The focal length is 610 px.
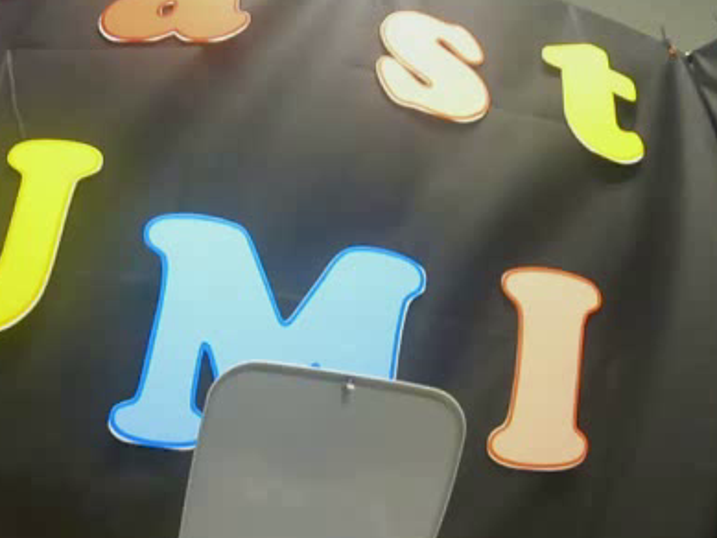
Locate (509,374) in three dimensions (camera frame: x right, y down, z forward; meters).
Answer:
(0.203, 0.149, 0.741)

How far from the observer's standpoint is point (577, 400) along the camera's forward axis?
0.76 meters

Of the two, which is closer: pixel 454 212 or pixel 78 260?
pixel 78 260

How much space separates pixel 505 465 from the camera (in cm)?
71.3

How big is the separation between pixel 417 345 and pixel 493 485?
0.23 meters

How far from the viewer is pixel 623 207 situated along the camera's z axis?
87.1 cm

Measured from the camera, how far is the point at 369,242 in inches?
28.80

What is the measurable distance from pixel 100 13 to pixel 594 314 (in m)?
0.86

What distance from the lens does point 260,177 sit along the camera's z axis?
716mm

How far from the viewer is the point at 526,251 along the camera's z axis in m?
0.80

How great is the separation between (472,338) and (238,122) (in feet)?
1.42

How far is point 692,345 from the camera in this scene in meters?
0.81

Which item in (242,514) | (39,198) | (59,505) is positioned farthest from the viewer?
(39,198)

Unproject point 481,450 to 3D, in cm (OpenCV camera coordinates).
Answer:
(16.7, 25.5, 70.9)

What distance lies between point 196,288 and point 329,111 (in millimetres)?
333

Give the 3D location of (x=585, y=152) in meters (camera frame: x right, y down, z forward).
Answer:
(0.370, -0.221, 0.880)

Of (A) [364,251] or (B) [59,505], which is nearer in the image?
(B) [59,505]

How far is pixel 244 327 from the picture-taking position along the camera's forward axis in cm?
64.4

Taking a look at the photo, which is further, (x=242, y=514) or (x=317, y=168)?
(x=317, y=168)

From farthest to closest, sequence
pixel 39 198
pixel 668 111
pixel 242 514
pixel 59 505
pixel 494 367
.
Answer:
pixel 668 111 → pixel 494 367 → pixel 39 198 → pixel 59 505 → pixel 242 514

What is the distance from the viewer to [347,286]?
69.6cm

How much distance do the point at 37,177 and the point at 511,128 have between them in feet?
2.19

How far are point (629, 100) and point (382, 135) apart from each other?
1.705ft
